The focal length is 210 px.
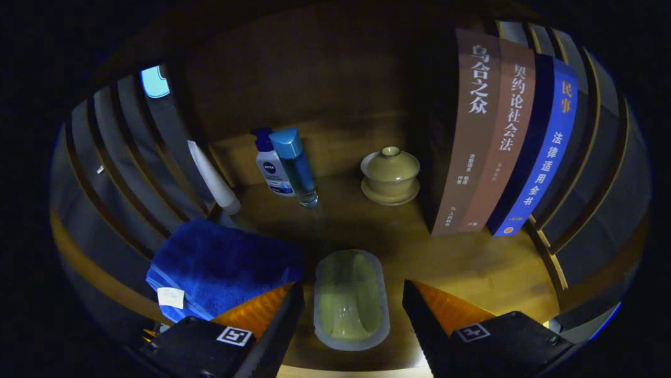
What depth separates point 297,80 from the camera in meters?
0.260

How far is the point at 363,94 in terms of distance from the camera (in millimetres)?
270

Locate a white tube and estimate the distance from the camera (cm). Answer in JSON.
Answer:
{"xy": [214, 179], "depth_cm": 29.2}

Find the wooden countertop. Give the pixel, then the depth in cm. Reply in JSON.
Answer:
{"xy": [482, 270], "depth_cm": 17.9}

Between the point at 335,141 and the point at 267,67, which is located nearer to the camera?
the point at 267,67

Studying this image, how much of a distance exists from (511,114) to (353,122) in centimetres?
22.6

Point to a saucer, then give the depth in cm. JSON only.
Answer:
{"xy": [391, 200], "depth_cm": 28.1}

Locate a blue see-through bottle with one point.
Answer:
(296, 164)

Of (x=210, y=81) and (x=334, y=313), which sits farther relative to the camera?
(x=210, y=81)

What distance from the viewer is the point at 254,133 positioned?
11.04 inches

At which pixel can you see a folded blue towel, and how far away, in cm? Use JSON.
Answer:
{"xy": [221, 264], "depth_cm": 18.4}

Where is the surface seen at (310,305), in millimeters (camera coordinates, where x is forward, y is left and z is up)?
(191, 31, -143)

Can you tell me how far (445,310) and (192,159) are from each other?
388 millimetres

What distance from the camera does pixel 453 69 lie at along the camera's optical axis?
11.4cm

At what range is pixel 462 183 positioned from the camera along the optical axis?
177 mm

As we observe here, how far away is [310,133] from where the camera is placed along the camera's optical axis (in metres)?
0.320

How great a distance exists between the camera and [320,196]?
336mm

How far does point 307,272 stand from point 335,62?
31.7 cm

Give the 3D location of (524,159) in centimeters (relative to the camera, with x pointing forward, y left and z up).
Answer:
(13.8, -18.2, 3.8)

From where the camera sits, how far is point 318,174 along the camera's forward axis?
377mm

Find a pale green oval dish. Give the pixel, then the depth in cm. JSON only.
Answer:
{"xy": [352, 301], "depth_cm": 15.4}

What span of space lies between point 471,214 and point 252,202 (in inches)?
13.62

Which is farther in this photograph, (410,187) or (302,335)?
(410,187)
